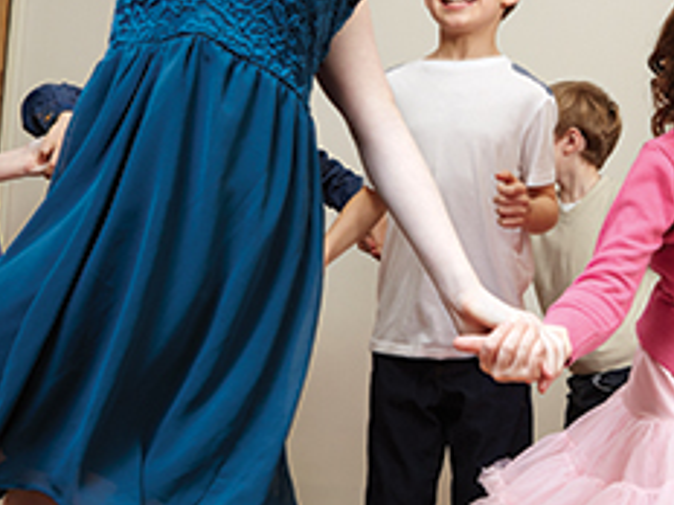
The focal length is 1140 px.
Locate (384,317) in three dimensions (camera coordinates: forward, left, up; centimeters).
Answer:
(208, -9, -12)

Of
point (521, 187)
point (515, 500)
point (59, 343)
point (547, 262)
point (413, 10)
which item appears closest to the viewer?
point (59, 343)

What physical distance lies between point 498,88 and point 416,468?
70cm

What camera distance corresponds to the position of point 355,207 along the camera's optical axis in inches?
82.8

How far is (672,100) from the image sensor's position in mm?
1611

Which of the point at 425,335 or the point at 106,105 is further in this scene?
the point at 425,335

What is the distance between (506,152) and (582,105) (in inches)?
23.9

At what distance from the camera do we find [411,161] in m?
1.15

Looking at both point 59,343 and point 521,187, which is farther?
point 521,187

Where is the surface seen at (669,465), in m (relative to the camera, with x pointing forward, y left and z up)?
(1.34, -0.40, -0.26)

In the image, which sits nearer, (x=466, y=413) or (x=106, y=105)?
(x=106, y=105)

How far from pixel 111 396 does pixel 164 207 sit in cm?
15

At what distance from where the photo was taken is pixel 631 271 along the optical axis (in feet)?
4.55

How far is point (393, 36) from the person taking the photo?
356cm

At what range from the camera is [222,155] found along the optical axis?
0.99m

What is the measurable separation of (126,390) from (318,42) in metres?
0.37

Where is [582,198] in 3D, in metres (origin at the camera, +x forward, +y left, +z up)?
(2.51, -0.55, 0.12)

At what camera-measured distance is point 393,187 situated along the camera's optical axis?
3.77 feet

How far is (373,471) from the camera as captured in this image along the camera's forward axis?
6.76 feet

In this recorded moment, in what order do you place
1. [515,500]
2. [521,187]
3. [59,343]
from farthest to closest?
[521,187], [515,500], [59,343]

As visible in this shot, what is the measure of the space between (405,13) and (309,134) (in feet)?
8.39

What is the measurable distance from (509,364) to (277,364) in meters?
0.23

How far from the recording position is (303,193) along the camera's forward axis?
1.06m
